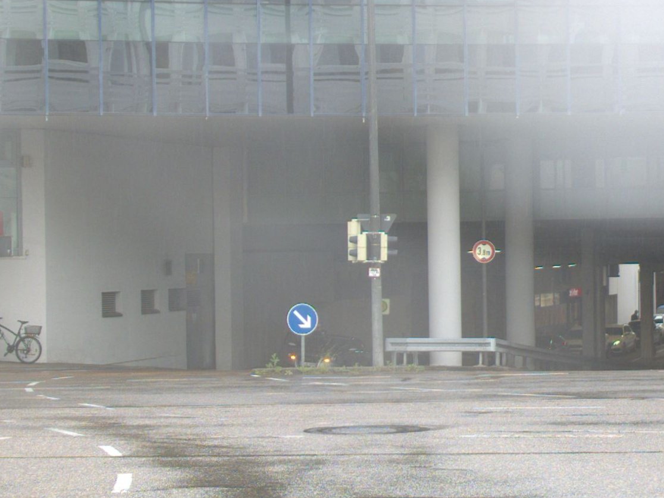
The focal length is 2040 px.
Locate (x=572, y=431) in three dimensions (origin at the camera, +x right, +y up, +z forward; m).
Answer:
(2.29, -1.73, 19.31)

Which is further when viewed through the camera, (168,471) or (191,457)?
(191,457)

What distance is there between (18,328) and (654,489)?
36.4 m

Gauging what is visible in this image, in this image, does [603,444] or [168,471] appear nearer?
[168,471]

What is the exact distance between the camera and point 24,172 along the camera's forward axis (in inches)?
1962

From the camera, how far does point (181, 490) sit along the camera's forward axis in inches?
559

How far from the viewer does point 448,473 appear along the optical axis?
15233 mm

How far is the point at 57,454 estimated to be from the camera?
17.7 m

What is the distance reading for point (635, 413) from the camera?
21.6m

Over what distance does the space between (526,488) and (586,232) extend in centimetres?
5481

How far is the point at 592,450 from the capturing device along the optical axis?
16952mm

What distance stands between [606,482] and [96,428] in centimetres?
823

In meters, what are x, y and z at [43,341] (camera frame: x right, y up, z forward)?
(-7.04, -2.25, 50.02)

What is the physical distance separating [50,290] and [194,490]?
119ft

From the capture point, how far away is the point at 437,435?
1894 centimetres

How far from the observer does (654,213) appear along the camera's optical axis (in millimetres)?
56999

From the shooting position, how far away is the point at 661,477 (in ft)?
46.8

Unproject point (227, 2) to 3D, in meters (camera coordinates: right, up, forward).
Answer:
(-2.36, 5.52, 46.09)

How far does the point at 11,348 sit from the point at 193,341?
33.7ft

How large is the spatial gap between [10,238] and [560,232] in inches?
1014
